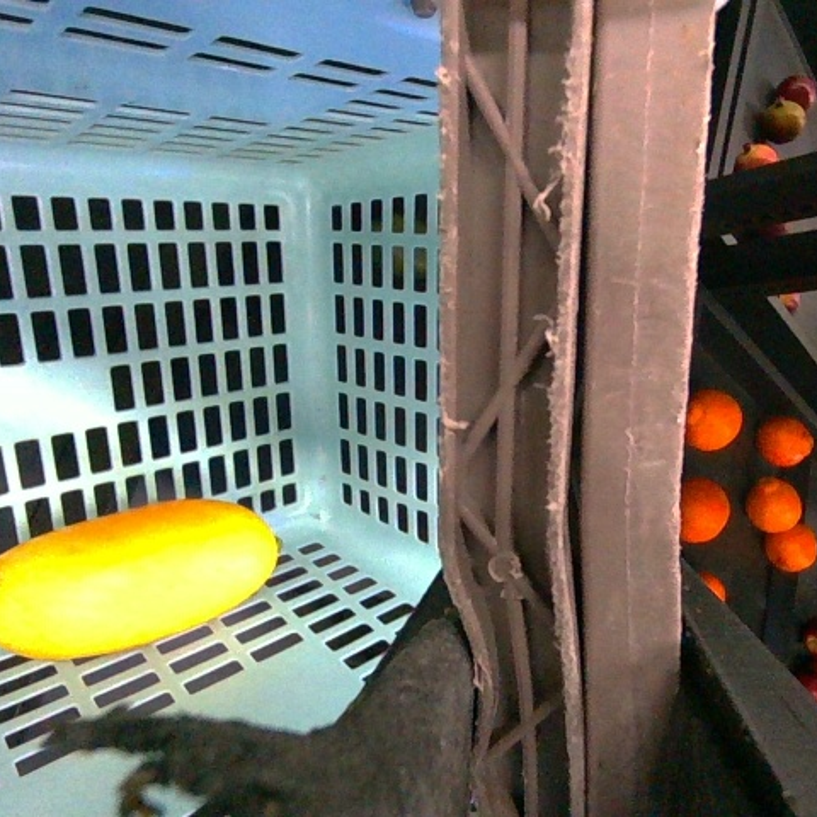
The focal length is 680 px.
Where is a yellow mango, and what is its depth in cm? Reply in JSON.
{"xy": [119, 574], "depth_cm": 27.8}
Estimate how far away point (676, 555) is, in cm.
7.5
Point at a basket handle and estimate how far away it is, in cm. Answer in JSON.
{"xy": [353, 123], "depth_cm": 26.2}
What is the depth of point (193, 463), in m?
0.346
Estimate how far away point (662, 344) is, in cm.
7.4
